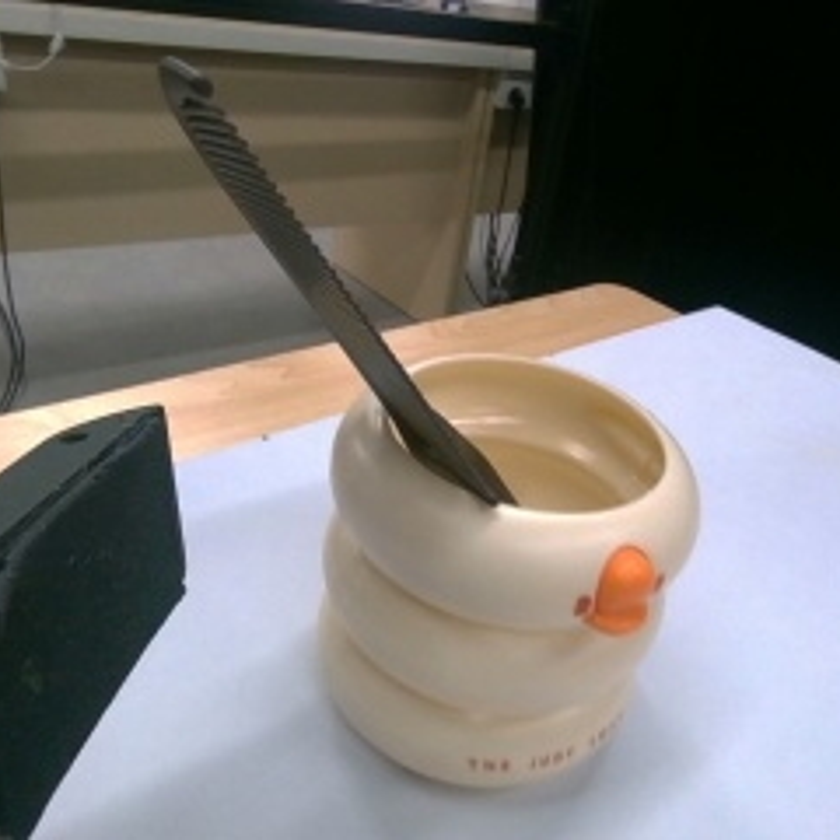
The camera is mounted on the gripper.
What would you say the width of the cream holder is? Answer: About 9.3 cm
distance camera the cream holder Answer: About 17.6 cm
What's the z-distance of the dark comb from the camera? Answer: About 15.1 cm
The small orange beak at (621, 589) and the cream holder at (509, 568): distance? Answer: About 2.7 cm
